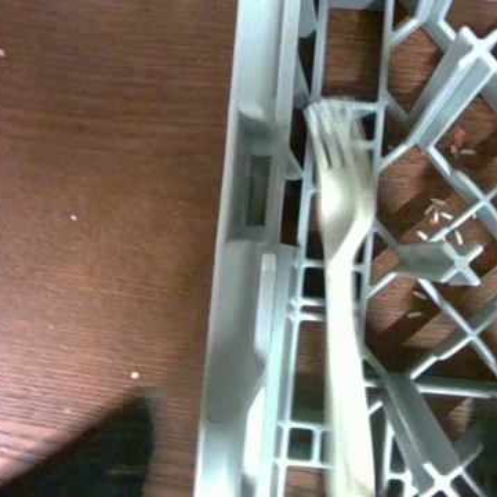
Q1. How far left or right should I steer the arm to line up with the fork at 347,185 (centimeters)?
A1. Right by 1.1 centimeters.

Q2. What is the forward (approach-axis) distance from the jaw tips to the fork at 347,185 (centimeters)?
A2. Roughly 10.4 centimeters.

